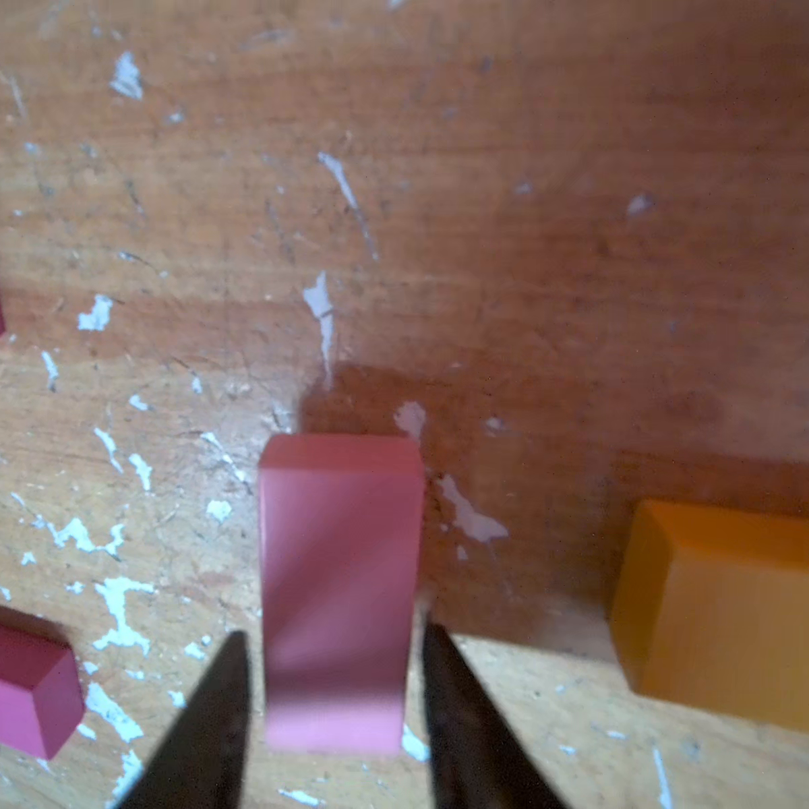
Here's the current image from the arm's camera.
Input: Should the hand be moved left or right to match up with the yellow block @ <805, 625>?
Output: Right
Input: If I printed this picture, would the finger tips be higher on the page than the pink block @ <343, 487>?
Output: No
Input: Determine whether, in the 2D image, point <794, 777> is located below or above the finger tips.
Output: Below
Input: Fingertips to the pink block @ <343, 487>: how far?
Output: Approx. 4.2 centimeters
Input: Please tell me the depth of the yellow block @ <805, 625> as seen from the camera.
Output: Approx. 6.9 centimeters
